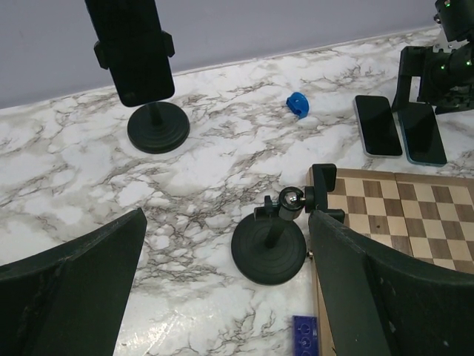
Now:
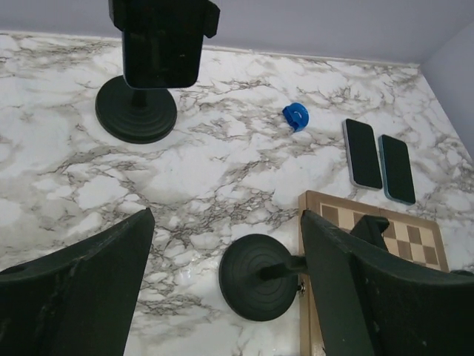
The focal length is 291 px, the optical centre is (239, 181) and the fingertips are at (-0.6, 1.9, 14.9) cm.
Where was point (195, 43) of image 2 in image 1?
[163, 63]
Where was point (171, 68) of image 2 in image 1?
[152, 86]
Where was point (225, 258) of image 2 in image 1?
[234, 234]
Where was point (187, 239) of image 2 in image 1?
[202, 222]
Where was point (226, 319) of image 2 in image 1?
[239, 284]
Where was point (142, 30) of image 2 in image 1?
[122, 64]
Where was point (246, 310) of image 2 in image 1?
[256, 276]
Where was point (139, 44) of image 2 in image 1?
[123, 74]
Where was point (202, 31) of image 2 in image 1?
[166, 54]
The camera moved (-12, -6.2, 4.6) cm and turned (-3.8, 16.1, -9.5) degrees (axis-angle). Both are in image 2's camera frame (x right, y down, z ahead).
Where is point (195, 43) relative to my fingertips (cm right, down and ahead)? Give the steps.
Match in image 1: (163, 63)
Lens distortion: small
With the camera's turn undone = (163, 63) rotated by (3.8, -16.1, 9.5) degrees = (89, 4)
Shift in x = 89 − 195 = -106 px
Pixels from centre = 89 − 239 = -150 px
Depth = (focal length × move right − pixels from centre × move ahead) ÷ shift = (291 × (-12) − (-150) × 4.6) ÷ (-106) = (-3492 − (-690)) ÷ (-106) = -2802 ÷ (-106) = 26.4 cm
Right of the camera = (x − centre x) × depth ÷ focal length = (195 − 239) × 26.4 ÷ 291 = -4.0 cm
Down from the camera = (y − centre y) × depth ÷ focal length = (43 − 181) × 26.4 ÷ 291 = -12.5 cm
From the fingertips = (right, down, depth) − fingertips = (-4.0, -12.5, 26.4) − (-0.6, 1.9, 14.9) = (-3.4, -14.4, 11.5) cm
Would the fingertips close on that exact spot? no
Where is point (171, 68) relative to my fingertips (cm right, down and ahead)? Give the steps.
Match in image 1: (152, 86)
Lens distortion: small
With the camera's turn undone = (152, 86) rotated by (3.8, -16.1, 9.5) degrees = (71, 27)
Shift in x = 71 − 171 = -100 px
Pixels from centre = 71 − 239 = -168 px
Depth = (focal length × move right − pixels from centre × move ahead) ÷ shift = (291 × (-12) − (-168) × 4.6) ÷ (-100) = (-3492 − (-772.8)) ÷ (-100) = -2719.2 ÷ (-100) = 27.2 cm
Right of the camera = (x − centre x) × depth ÷ focal length = (171 − 239) × 27.2 ÷ 291 = -6.4 cm
Down from the camera = (y − centre y) × depth ÷ focal length = (68 − 181) × 27.2 ÷ 291 = -10.6 cm
From the fingertips = (right, down, depth) − fingertips = (-6.4, -10.6, 27.2) − (-0.6, 1.9, 14.9) = (-5.8, -12.5, 12.3) cm
Would the fingertips close on that exact spot? no
